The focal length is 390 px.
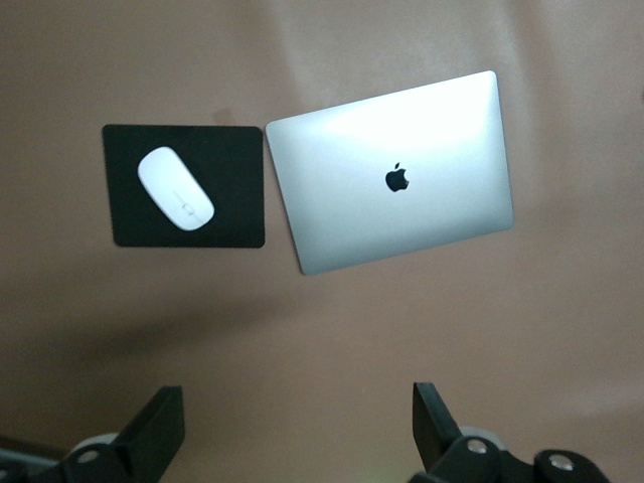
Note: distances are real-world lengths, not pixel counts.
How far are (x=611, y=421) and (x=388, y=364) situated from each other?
38.2 cm

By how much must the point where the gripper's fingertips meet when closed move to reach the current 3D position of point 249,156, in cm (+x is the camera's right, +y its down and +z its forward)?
(-8.9, -17.9, 34.7)

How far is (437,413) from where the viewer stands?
0.12m

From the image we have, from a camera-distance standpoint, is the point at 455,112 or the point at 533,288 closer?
the point at 455,112

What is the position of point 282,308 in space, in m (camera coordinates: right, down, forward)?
(-0.062, 0.090, 0.563)

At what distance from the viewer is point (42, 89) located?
1.584ft

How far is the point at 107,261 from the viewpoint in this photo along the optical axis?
0.54 meters

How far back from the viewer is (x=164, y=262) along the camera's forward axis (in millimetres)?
541

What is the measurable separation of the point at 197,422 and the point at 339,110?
50.8 centimetres

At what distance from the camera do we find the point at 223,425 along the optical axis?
23.82 inches

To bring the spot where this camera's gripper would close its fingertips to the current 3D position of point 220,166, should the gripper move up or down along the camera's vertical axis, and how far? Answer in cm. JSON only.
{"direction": "up", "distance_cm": 16.7}

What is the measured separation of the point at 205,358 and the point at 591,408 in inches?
24.08

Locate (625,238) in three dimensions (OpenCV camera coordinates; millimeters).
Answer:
(433, -10, 557)

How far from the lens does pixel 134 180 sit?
51.2 cm

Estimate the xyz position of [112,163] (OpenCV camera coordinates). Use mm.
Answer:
(-278, -108, 506)

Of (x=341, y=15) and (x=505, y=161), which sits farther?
(x=505, y=161)

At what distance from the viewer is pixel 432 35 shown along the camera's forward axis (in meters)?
0.48

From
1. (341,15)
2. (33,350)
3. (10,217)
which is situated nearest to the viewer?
(341,15)

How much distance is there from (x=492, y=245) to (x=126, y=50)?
544 mm

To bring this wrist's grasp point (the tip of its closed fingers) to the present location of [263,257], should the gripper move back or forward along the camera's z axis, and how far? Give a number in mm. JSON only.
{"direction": "forward", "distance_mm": 380}

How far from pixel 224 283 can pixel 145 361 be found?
174mm

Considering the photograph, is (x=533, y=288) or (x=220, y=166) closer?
(x=220, y=166)

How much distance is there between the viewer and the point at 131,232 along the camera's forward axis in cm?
52.9

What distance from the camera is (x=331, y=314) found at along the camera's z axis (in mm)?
568

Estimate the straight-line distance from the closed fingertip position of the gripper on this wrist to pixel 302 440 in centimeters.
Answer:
51.6

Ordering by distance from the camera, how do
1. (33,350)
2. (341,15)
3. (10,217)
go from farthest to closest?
(33,350) → (10,217) → (341,15)

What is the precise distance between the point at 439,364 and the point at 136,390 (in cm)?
46.1
